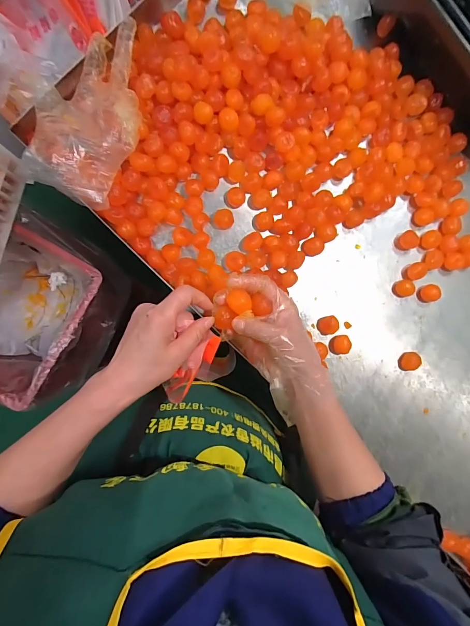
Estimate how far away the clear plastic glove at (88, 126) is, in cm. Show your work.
Endpoints: (135, 22), (55, 188)
True size ≈ 24.6 cm
Size in pixels = √((135 − 55)² + (188 − 22)²) = 184 px
Focal length ≈ 330 px
Distance from the camera = focal length × true size ÷ size in pixels = 330 × 24.6 ÷ 184 = 44.1 cm
